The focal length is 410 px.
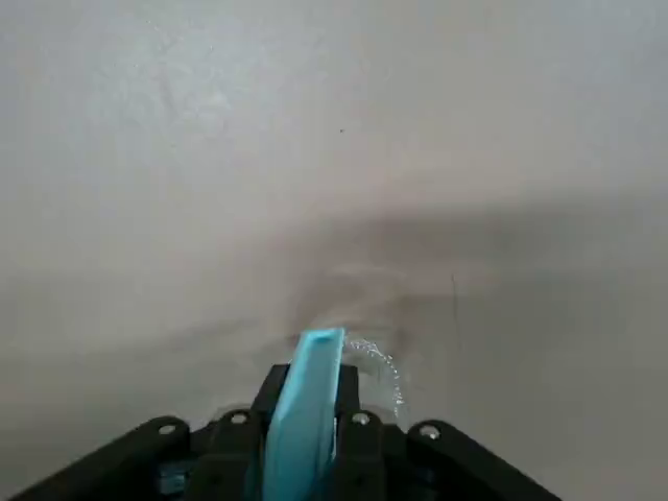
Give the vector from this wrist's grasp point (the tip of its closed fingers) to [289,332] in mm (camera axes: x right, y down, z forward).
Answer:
(-24, 2, 125)

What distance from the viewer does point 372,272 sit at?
269 mm

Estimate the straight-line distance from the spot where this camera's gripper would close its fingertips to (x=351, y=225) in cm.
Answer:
12.8

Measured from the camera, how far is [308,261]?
268 mm

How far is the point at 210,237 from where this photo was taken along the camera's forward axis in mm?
266

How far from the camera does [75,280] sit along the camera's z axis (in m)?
0.276

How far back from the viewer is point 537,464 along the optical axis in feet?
0.996

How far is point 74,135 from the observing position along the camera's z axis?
0.824 feet

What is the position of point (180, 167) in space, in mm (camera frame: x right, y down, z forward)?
(-98, -56, 255)

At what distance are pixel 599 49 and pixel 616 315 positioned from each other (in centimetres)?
16.9

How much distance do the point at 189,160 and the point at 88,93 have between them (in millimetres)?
71

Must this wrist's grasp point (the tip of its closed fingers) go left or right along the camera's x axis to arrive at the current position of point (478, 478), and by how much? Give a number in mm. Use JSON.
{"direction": "right", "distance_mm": 38}

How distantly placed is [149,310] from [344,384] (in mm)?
198

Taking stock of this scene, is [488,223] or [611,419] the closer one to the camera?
[488,223]

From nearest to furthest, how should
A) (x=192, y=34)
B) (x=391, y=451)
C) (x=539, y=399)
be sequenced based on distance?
(x=391, y=451) < (x=192, y=34) < (x=539, y=399)

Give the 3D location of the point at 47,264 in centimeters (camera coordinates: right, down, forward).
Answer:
(-19.6, 0.6, 27.3)

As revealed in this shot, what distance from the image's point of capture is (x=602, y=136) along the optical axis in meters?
0.243

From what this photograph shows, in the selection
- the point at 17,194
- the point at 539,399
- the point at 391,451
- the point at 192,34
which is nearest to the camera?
the point at 391,451

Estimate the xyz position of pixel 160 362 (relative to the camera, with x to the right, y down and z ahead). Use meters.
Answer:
(-0.126, 0.077, 0.290)

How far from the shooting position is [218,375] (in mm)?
291

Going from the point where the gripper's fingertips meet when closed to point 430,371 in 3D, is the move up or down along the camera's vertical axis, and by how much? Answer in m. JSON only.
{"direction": "down", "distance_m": 0.031}

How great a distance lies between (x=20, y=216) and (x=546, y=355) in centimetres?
36.8

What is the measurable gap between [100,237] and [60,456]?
7.29 inches

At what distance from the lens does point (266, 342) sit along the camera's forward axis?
28.4 centimetres

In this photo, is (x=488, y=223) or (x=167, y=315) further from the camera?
(x=167, y=315)

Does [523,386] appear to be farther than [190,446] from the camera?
Yes

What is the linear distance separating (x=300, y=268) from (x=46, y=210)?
17.1 cm
